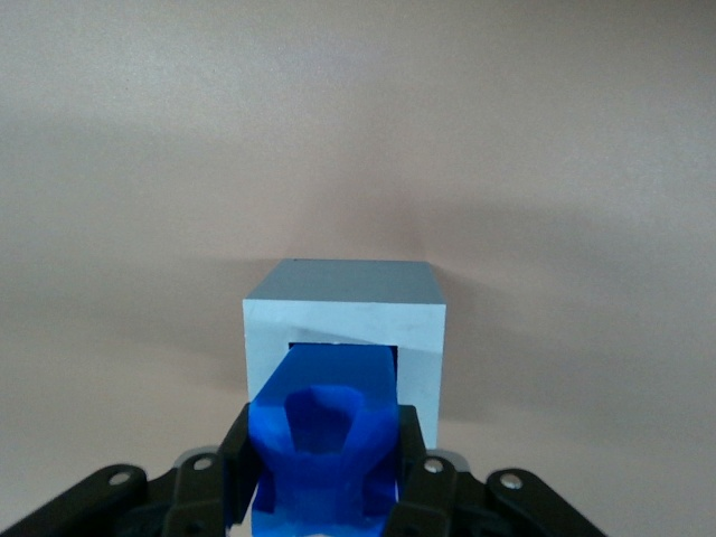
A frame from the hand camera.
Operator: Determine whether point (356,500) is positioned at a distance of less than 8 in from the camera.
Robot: Yes
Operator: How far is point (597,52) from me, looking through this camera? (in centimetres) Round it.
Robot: 23
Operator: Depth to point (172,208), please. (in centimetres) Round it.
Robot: 26
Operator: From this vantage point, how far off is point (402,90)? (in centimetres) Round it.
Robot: 24
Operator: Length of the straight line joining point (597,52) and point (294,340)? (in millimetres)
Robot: 223
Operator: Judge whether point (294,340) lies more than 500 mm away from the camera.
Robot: No
